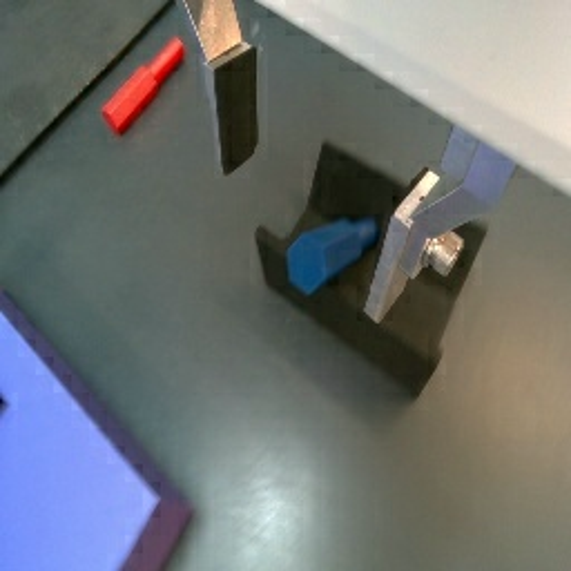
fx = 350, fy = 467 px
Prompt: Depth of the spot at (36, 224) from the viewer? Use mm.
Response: 314 millimetres.

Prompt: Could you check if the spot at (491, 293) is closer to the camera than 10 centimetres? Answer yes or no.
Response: No.

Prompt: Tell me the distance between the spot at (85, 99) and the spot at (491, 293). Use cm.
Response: 41.1 centimetres.

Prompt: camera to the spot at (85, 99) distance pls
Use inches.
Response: 14.7 inches.

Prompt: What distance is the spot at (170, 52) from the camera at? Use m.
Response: 0.360 metres.

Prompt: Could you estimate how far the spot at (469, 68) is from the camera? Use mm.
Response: 62 millimetres.

